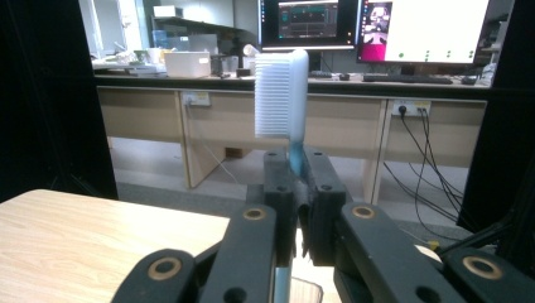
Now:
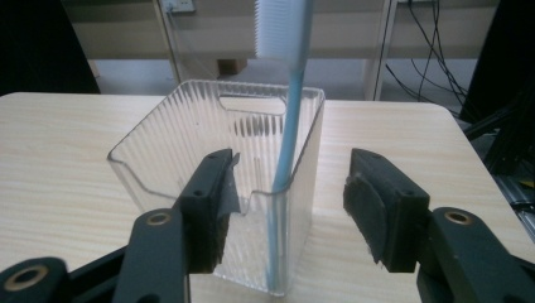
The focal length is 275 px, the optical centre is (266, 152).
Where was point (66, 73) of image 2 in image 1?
[83, 153]
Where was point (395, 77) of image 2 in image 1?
[393, 175]
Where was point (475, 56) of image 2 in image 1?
[465, 165]
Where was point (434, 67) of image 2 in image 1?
[429, 170]
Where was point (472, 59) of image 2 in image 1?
[463, 168]
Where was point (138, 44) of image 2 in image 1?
[154, 128]
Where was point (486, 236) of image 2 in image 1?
on the gripper
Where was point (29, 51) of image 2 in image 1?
[56, 131]
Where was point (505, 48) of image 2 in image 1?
[491, 167]
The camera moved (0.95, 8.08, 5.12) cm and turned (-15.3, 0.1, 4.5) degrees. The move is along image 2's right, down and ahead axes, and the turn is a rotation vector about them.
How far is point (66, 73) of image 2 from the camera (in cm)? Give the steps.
In image 1: (83, 153)
Lens distortion: small
With the camera's turn undone = (83, 153) rotated by (15.3, -0.1, -4.5) degrees = (75, 93)
Parallax in y = 93 - 73 = 20 px
Pixels from centre = 93 - 152 = -59 px
Depth = (focal length * move down - pixels from centre * move ahead) / parallax = (275 * 8.08 - (-59) * 5.12) / 20 = (2222 - (-302.08)) / 20 = 2524.08 / 20 = 126.2 cm
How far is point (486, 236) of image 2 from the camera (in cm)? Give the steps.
In image 1: it moves with the camera, so can't triangulate
Estimated depth ~ 6.0 cm
